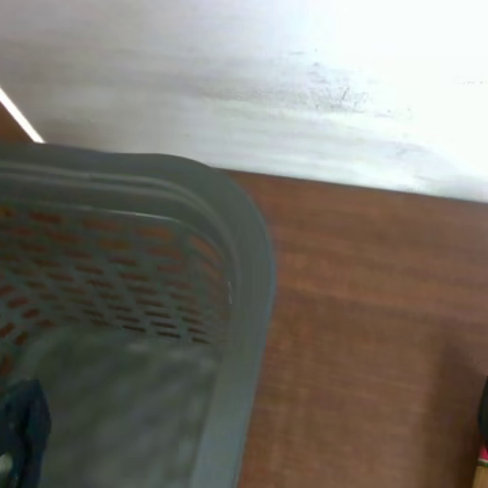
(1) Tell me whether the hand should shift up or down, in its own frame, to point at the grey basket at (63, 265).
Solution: down
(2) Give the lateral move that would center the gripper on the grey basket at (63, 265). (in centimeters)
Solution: 15.2 cm left
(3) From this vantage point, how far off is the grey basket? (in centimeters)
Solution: 32.8 cm
